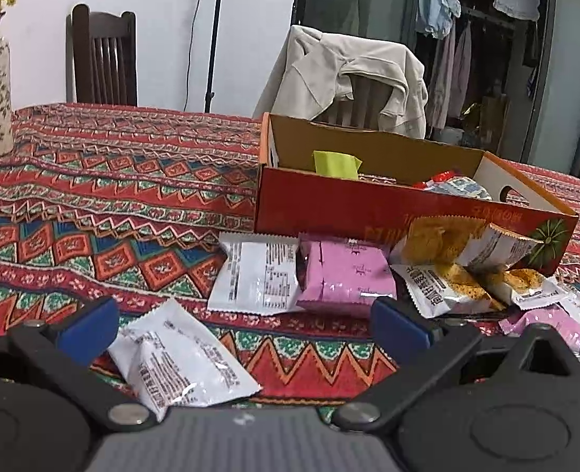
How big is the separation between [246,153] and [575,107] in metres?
2.778

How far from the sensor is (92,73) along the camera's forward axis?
81.6cm

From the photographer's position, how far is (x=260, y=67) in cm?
186.8

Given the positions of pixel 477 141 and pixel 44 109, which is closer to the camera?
pixel 44 109

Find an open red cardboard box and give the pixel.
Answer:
(407, 214)

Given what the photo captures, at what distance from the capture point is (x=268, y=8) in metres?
1.741

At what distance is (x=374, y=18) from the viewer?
196.7 cm

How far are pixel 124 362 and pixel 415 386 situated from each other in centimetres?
15.7

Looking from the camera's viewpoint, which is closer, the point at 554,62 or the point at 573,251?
the point at 573,251

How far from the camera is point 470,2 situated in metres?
2.608

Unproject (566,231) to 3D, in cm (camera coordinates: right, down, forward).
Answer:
(28.3, 0.3, 33.1)

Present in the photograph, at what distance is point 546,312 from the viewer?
0.818 ft

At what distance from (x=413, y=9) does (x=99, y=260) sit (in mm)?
2212

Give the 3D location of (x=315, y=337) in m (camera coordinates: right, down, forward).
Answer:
(0.017, 0.063, 0.240)

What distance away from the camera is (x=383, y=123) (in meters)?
1.303

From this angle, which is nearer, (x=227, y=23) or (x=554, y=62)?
(x=227, y=23)

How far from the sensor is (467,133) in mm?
3711

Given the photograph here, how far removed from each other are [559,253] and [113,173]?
498mm
